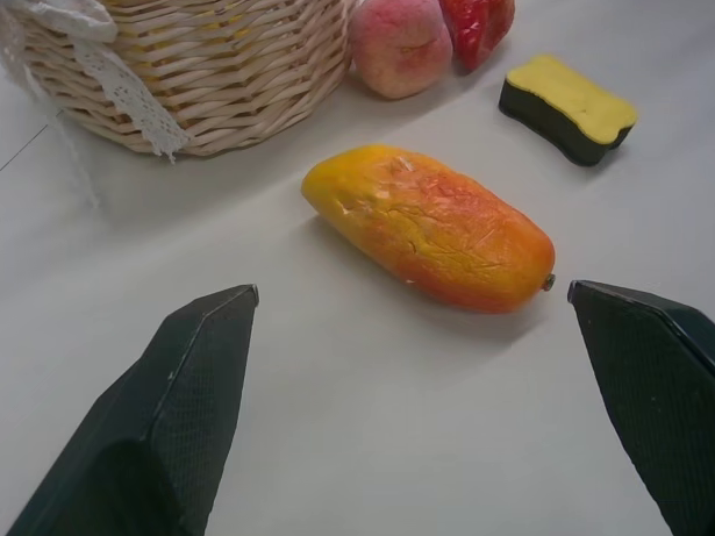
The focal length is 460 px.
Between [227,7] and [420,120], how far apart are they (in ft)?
0.414

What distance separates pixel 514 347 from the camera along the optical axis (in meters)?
0.201

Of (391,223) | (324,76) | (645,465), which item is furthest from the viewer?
(324,76)

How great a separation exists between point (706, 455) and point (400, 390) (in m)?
0.138

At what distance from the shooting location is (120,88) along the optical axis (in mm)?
213

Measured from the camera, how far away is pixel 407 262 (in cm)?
19.4

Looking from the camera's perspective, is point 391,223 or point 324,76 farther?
point 324,76

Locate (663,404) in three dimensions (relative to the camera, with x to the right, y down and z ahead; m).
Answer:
(0.048, 0.021, 0.070)

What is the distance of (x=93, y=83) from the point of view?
222 millimetres

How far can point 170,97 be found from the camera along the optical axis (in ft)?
0.736

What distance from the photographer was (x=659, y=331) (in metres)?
0.072

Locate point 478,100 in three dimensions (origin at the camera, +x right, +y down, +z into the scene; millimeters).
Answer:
(75, -104, 282)

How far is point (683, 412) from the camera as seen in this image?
0.066 metres

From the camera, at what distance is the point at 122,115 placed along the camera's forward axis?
0.788 feet

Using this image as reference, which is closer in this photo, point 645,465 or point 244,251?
point 645,465

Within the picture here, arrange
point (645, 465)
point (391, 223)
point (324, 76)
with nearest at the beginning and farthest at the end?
1. point (645, 465)
2. point (391, 223)
3. point (324, 76)

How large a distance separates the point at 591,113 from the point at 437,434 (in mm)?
184

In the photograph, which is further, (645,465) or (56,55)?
(56,55)

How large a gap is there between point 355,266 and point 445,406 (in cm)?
7.8

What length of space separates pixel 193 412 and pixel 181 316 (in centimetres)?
1.7

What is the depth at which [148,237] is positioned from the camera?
243 mm

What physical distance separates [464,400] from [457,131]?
158mm

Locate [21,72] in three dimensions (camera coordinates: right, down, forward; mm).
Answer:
(-170, -99, 230)
